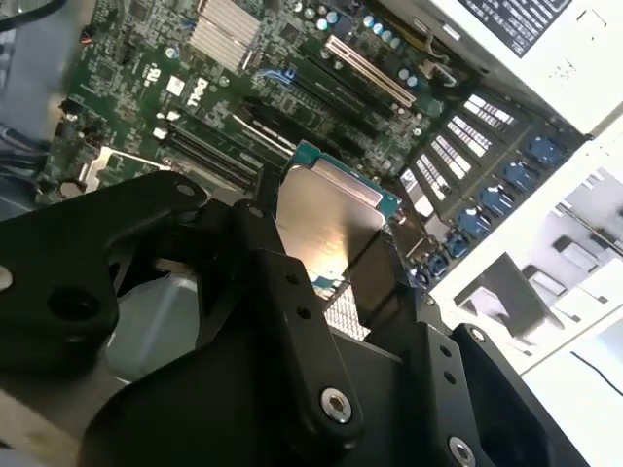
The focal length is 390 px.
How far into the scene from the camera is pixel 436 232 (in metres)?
0.281

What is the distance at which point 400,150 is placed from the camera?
0.360 metres

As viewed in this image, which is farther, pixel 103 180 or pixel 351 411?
pixel 103 180

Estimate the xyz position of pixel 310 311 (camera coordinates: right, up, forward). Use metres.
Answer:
(0.000, -0.016, 0.080)

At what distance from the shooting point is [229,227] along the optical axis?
110mm

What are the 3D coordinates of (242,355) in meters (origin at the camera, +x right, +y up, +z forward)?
(-0.013, -0.024, 0.074)

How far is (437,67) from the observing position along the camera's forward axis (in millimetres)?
298

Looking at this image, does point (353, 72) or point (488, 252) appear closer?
point (488, 252)

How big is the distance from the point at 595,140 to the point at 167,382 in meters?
0.234

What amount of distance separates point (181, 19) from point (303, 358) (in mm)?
321

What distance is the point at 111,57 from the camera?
31.8cm

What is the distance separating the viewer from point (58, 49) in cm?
32.7

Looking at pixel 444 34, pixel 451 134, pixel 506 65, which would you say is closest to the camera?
pixel 506 65

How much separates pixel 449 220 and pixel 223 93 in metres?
0.215

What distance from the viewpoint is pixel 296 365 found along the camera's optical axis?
0.065 meters

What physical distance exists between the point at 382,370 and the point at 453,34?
185mm

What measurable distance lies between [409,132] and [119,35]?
258 mm

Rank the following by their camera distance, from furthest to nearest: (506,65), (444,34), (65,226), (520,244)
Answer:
(520,244)
(444,34)
(506,65)
(65,226)

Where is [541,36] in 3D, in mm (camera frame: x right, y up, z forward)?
(107, 91, 177)

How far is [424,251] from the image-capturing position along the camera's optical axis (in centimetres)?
28.5

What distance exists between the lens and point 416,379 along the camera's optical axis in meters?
0.083

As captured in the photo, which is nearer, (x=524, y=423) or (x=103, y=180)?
(x=524, y=423)
